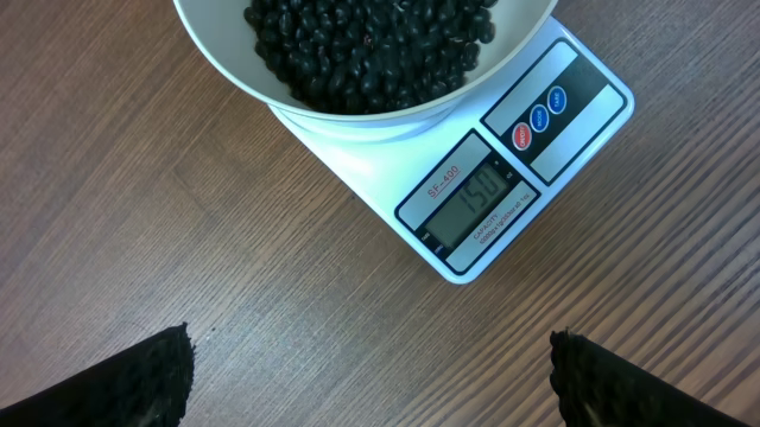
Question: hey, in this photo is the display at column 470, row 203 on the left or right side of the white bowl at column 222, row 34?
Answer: right

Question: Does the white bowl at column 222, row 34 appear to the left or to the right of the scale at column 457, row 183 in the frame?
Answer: left

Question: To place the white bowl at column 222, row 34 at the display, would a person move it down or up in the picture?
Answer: down

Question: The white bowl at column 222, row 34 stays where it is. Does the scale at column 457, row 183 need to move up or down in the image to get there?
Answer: up

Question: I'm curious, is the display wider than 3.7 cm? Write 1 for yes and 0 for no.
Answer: 0

